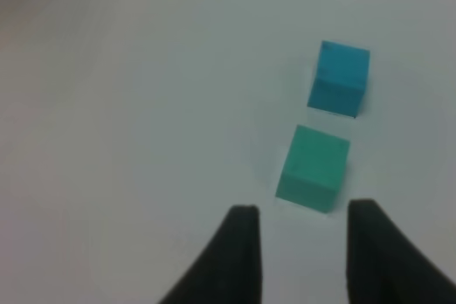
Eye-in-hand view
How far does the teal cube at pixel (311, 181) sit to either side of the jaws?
My estimate is 1.9 centimetres right.
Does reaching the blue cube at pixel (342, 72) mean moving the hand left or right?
For the blue cube at pixel (342, 72), it's right.
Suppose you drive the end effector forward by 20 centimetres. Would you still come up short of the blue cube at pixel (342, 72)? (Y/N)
Y
